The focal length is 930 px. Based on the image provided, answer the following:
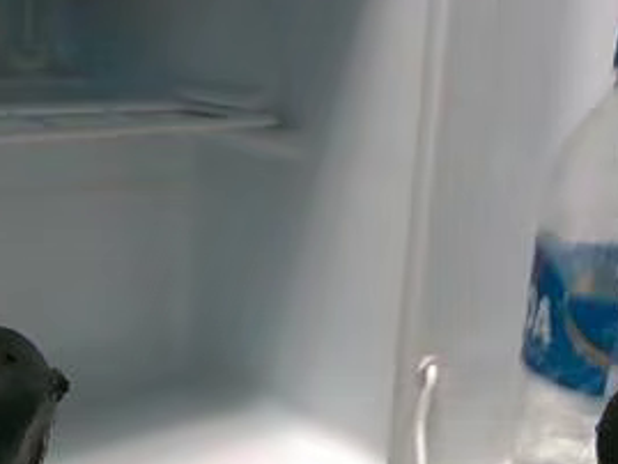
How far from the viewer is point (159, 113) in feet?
1.71

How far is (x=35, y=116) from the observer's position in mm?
500

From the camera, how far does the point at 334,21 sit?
47.5cm

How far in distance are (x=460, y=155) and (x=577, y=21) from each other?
0.234 feet

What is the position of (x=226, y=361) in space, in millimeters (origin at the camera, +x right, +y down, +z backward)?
(-55, 84, -590)

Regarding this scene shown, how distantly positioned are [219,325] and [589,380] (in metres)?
0.33

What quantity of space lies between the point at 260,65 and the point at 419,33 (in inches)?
4.72

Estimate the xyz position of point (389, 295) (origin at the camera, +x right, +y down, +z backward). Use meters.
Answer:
(0.040, 0.032, -0.469)

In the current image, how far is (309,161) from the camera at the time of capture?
0.50 metres

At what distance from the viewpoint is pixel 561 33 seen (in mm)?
400

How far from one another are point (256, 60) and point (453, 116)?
0.17 m

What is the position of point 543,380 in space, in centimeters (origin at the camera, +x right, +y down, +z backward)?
(7.9, 5.1, -31.6)

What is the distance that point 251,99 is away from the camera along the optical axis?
53.4cm

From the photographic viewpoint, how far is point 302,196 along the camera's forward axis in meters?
0.51

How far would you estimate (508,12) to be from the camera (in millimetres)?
392

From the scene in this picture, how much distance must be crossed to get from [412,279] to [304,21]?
0.17 metres

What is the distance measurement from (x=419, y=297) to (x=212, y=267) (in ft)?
0.73

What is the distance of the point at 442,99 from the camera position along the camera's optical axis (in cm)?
38.1
